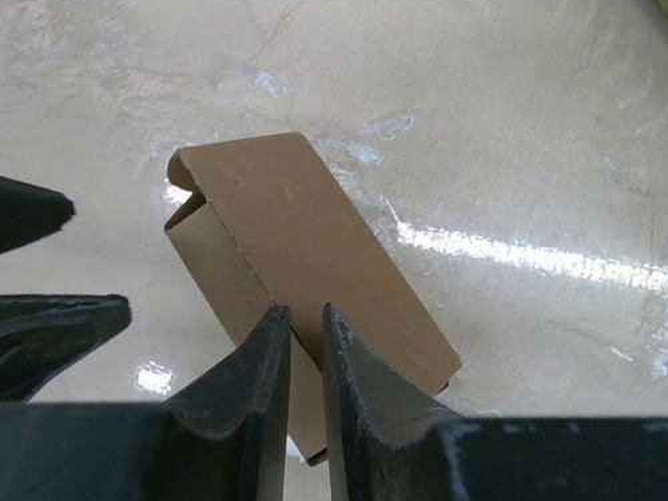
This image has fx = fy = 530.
> what is distance of the point at (160, 350) to the camera
Roughly is fine. Use a full sentence.
From where the picture was taken, the point at (160, 350) is about 31 cm away.
> Find the distance between the point at (555, 336) and the camera. Roughly is fine. Use a full sentence.
The point at (555, 336) appears at a camera distance of 28 cm.
> At what distance from the camera does the point at (118, 353) appear? Roughly is fine. Use a full sentence.
The point at (118, 353) appears at a camera distance of 31 cm.
> i need the depth for the point at (410, 4)
Roughly is fine. Use a full sentence.
Along the camera's viewing axis, the point at (410, 4) is 30 cm out.
